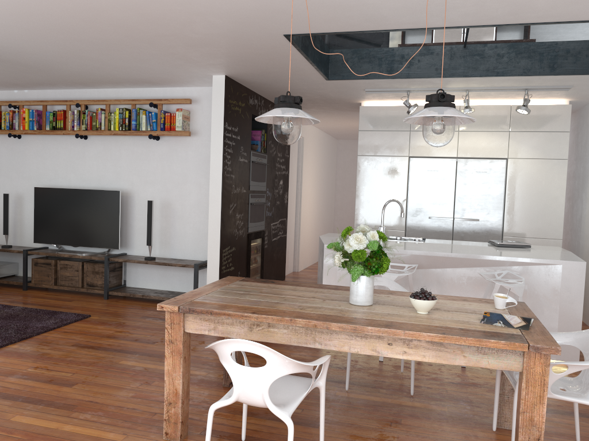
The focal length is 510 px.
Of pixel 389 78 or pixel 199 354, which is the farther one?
pixel 389 78

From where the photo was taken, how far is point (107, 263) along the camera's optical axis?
590 centimetres

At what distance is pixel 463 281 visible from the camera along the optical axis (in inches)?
172

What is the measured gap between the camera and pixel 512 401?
2969 mm

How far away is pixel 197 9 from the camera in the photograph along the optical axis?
3332 millimetres

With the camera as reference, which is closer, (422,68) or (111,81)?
(422,68)

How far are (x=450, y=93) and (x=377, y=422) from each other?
397 centimetres

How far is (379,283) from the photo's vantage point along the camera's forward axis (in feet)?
12.7

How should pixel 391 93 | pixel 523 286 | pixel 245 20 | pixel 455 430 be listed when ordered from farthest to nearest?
pixel 391 93 → pixel 523 286 → pixel 245 20 → pixel 455 430

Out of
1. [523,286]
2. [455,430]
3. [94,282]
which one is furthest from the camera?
[94,282]

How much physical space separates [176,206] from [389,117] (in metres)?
2.80

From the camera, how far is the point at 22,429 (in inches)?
109

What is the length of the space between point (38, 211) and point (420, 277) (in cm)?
473

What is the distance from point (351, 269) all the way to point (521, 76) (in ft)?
10.5

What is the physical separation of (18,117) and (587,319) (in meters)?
7.15

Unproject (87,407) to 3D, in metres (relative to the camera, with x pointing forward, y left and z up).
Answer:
(3.06, 1.24, -1.12)

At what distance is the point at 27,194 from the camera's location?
6.62 metres

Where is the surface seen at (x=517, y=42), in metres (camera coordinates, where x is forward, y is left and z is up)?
(4.75, -2.08, 1.66)

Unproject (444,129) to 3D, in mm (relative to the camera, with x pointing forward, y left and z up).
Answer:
(2610, -767, 466)

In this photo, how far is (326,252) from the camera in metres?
4.62

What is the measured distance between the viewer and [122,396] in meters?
3.24

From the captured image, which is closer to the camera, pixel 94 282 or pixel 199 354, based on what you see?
pixel 199 354

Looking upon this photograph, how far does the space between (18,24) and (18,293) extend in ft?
11.4
